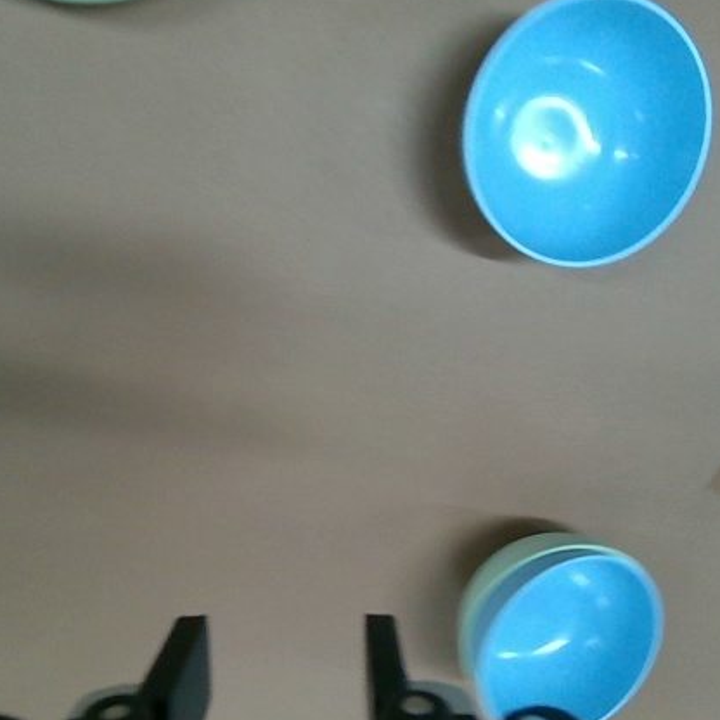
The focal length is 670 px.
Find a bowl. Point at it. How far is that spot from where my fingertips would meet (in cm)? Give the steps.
Where the fingertips would meet: pixel (286, 652), depth ≈ 16.4 cm
Bowl: pixel (587, 122), depth ≈ 38.1 cm
Forward = object depth - fingertip depth = 38.1 - 16.4 = 21.7 cm
Right of the fingertips ≈ 15.8 cm
Down from the fingertips ≈ -22.0 cm
Straight-line distance = √(forward² + right² + down²) = √(21.7² + 15.8² + (-22.0)²) = 34.7 cm
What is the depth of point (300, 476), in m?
0.44
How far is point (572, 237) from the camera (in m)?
0.38
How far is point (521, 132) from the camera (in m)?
0.38
